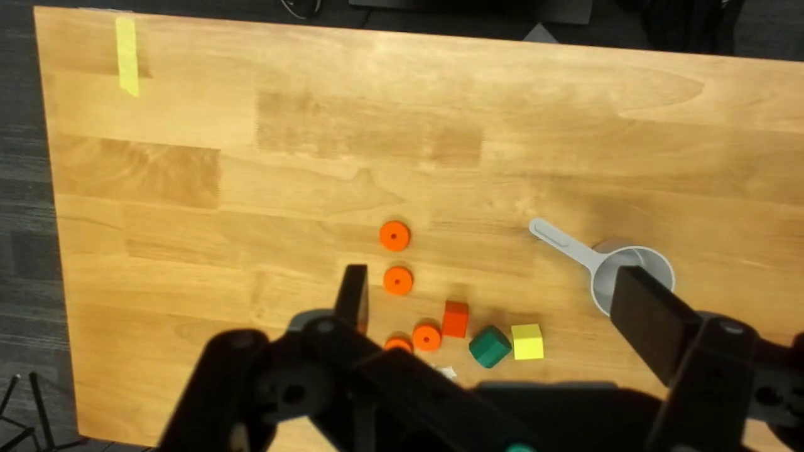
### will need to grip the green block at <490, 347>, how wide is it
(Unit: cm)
4.7 cm.

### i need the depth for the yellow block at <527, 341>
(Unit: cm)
55.3 cm.

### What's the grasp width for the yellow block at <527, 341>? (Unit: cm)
3.6 cm.

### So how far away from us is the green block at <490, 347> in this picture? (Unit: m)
0.549 m.

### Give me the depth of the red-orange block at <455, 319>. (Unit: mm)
553 mm.

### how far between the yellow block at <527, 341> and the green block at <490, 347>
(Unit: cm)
4.6 cm.

